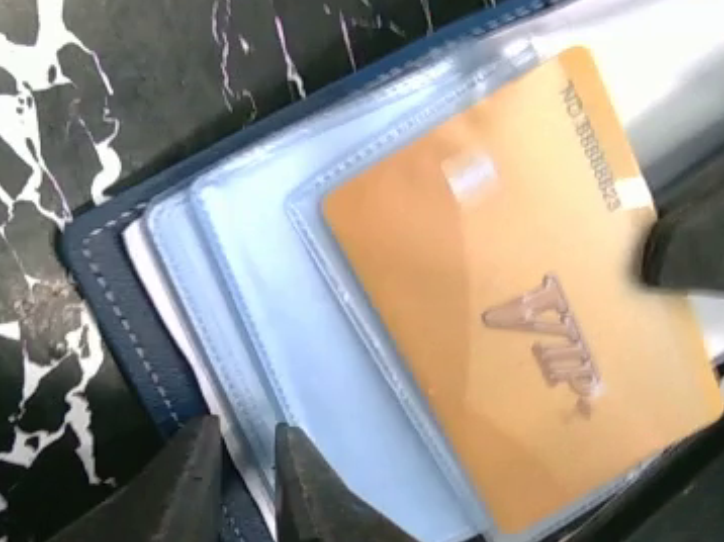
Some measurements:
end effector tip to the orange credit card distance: 59 mm
